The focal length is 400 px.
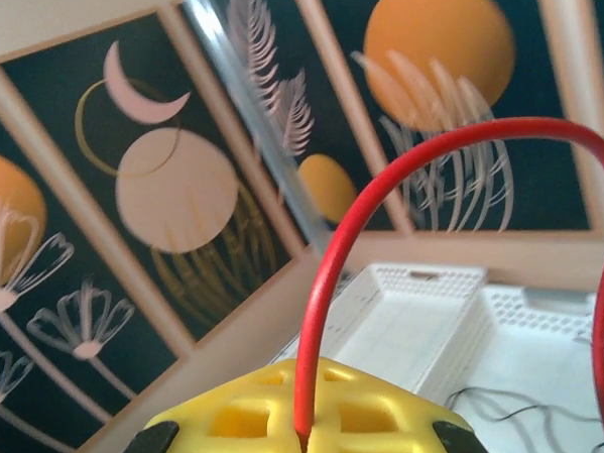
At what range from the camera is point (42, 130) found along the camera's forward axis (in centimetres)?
66.8

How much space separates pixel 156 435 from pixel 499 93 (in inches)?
24.19

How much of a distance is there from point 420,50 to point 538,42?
0.518 feet

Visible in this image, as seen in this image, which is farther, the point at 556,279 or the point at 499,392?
the point at 556,279

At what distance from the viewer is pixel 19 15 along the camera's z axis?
650 millimetres

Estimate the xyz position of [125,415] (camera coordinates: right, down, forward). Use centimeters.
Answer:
(-33.7, 35.9, 74.2)

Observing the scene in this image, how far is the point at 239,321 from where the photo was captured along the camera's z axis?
89.7cm

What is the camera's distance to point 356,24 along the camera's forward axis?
64.0 cm

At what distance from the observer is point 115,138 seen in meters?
0.740

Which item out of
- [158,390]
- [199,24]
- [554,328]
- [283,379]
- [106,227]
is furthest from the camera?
[199,24]

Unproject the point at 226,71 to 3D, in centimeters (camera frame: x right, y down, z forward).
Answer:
(-16.7, -34.2, 87.7)

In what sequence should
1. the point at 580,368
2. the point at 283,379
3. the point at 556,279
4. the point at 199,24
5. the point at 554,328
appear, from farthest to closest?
the point at 199,24 → the point at 556,279 → the point at 554,328 → the point at 580,368 → the point at 283,379

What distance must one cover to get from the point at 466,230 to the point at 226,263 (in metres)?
0.496

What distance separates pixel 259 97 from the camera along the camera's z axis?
2.937ft

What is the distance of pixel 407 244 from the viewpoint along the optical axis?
0.851m

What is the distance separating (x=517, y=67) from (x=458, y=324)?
357mm

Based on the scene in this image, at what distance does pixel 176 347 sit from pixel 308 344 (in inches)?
32.09

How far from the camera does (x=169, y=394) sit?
794mm

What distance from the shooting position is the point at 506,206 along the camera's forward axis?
645 millimetres

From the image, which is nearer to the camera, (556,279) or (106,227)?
(556,279)

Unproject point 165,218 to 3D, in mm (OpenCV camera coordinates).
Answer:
(-275, -16, 798)

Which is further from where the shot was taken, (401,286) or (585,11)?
(401,286)

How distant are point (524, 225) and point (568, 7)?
314 mm
